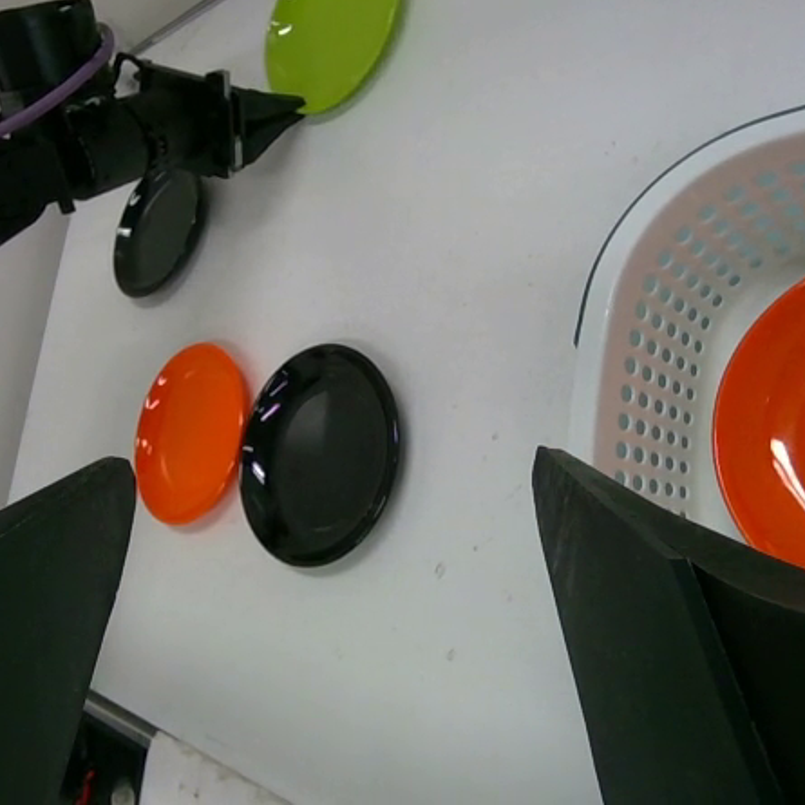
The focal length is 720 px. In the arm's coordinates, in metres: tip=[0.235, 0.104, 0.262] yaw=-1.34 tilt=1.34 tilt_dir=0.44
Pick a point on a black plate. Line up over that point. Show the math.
Black plate: pixel (321, 444)
Spot straight below the gripper: (714, 567)
Offset right in the image ≈ -0.234 m
Offset up in the image ≈ 0.103 m
Image right, in the arm's axes = (cos(yaw), sin(yaw)) = (cos(-1.34), sin(-1.34)) = (0.229, -0.973)
Image up, in the arm's axes = (-sin(yaw), cos(yaw)) = (0.973, 0.229)
Move = offset right · image right + offset up · image up = -0.234 · (0.229, -0.973) + 0.103 · (0.973, 0.229) = (0.047, 0.251) m
New position = tip + move = (0.235, 0.104) + (0.047, 0.251) = (0.282, 0.355) m
Distance to move = √(0.047² + 0.251²) = 0.255 m
Lined up already (within 0.02 m)? 0.255 ≥ 0.02, so no
